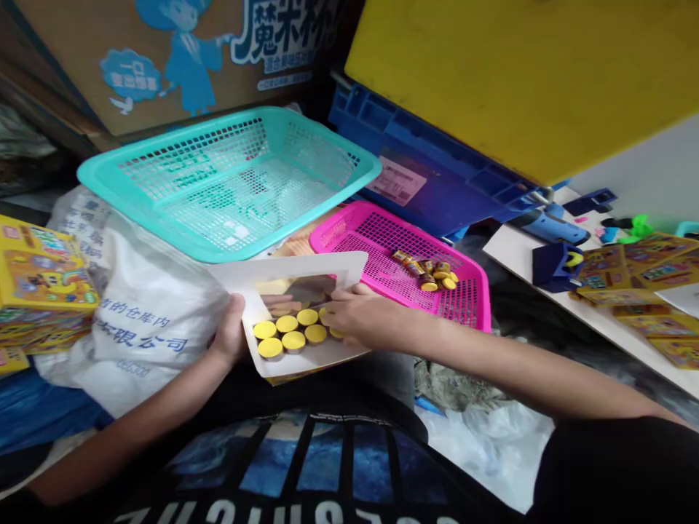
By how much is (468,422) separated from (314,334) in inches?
26.34

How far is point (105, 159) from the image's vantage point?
9.60 inches

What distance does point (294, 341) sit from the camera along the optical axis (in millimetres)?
307

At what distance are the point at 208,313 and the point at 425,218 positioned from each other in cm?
49.8

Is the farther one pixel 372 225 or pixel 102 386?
pixel 372 225

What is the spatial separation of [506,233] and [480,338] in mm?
581

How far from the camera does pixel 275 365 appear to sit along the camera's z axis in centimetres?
31.2

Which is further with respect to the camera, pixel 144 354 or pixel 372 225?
pixel 372 225

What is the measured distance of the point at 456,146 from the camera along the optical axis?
13.77 inches

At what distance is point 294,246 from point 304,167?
21.1 cm

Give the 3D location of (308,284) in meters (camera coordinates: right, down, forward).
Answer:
(-0.080, 0.057, 0.424)

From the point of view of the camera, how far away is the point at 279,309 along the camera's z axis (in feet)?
1.09

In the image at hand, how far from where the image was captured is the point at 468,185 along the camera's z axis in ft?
1.28

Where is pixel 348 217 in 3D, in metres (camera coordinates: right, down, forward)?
(-0.004, -0.130, 0.510)

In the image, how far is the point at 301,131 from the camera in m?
0.41

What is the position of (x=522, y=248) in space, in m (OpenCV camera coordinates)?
(0.458, -0.047, 0.672)

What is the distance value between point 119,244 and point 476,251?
98.8 centimetres

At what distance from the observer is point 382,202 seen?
552 millimetres

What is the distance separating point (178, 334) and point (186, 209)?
0.25 m

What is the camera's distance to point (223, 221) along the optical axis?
13.76 inches
